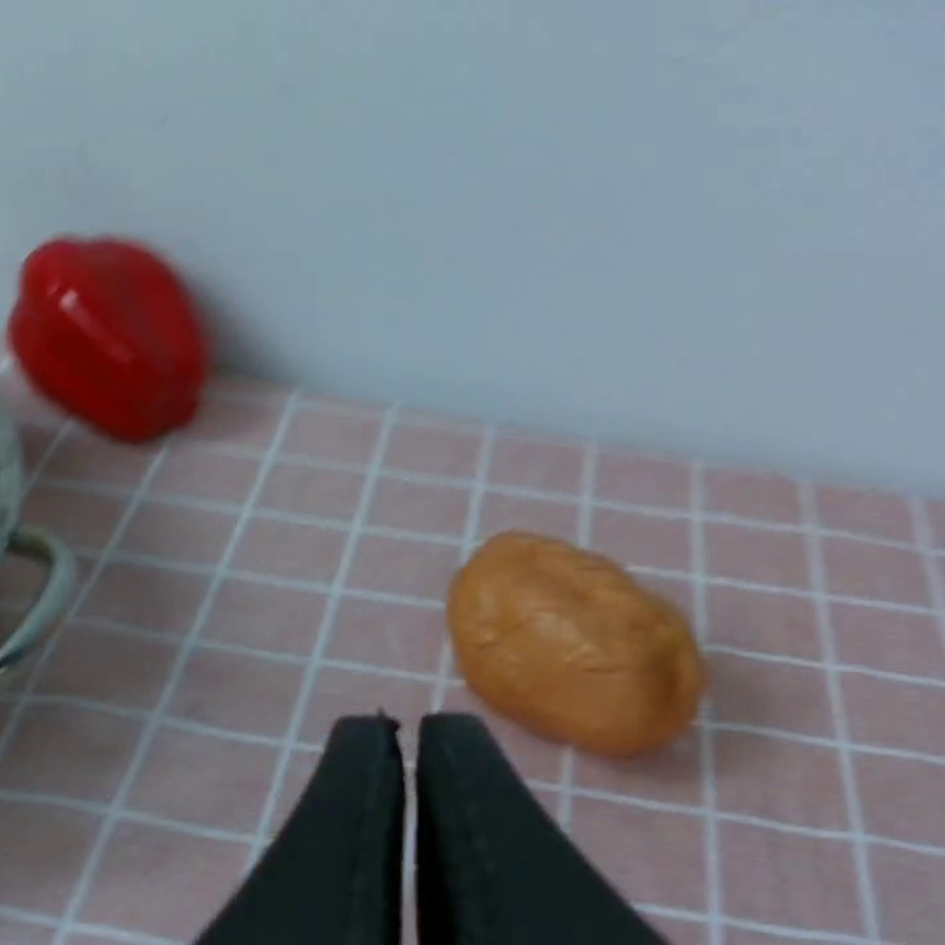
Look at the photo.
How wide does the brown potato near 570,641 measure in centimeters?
~5.8 centimetres

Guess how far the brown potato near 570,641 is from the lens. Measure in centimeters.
~35.1 centimetres

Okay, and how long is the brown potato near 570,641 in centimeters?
~8.6 centimetres

